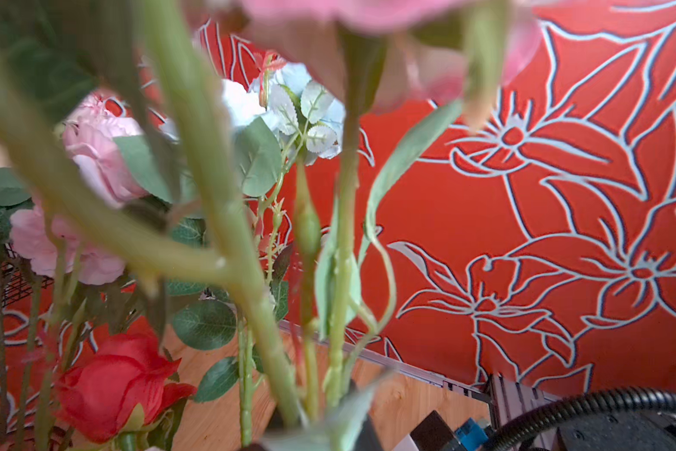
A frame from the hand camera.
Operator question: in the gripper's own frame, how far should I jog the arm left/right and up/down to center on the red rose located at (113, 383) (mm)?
left 121, down 67
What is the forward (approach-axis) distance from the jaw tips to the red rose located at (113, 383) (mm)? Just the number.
56
